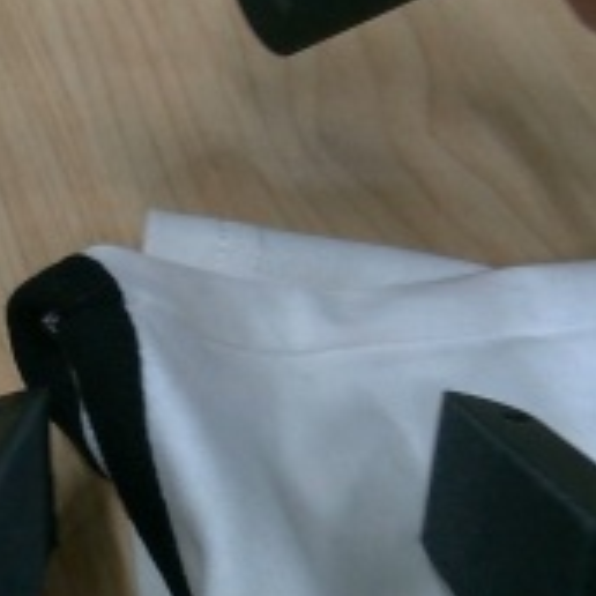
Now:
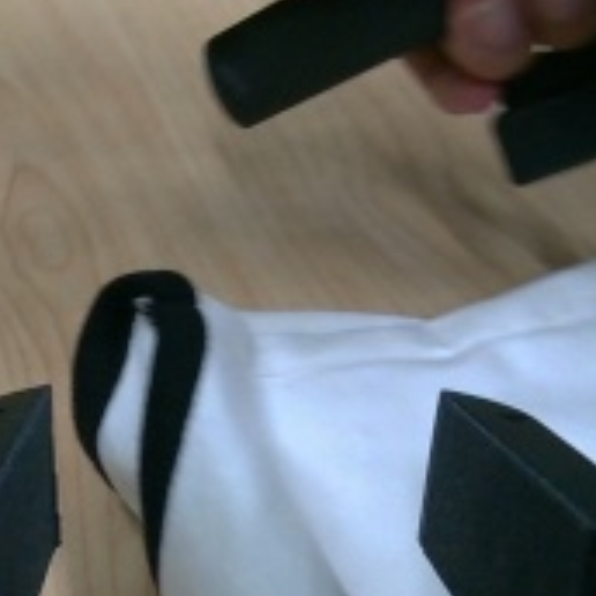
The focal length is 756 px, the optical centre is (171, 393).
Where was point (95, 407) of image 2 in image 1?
moved
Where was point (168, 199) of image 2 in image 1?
[29, 119]
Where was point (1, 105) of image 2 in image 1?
out of view
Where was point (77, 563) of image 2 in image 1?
out of view
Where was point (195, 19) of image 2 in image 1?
out of view
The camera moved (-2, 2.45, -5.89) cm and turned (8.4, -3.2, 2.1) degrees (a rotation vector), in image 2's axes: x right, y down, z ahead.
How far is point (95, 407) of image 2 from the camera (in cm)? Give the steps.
In image 1: it moved, so can't triangulate
Depth ≈ 12.8 cm
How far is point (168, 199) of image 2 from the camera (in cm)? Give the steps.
In image 1: (29, 119)
Lens distortion: small
Without the rotation = (29, 119) rotated by (-8.4, 3.2, -2.1) degrees = (70, 245)
Parallax in x = 70 - 168 = -98 px
Pixels from centre = 70 - 171 = -101 px
Depth = (focal length · move right - pixels from centre · move ahead) / parallax = (756 · (-2) - (-101) · (-5.89)) / (-98) = (-1512 - 594.89) / (-98) = -2106.89 / (-98) = 21.5 cm
